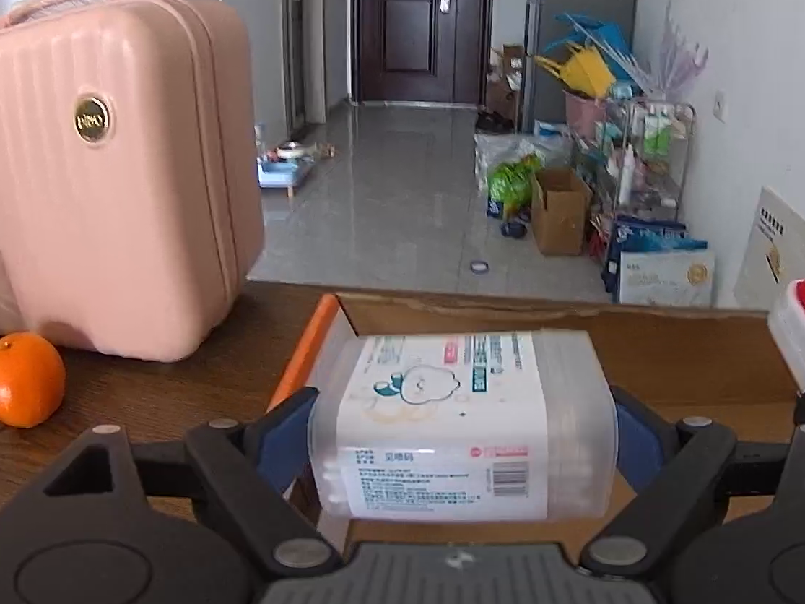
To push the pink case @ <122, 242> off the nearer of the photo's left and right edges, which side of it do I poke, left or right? Right
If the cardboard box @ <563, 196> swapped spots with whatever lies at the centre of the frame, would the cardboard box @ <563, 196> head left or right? Left
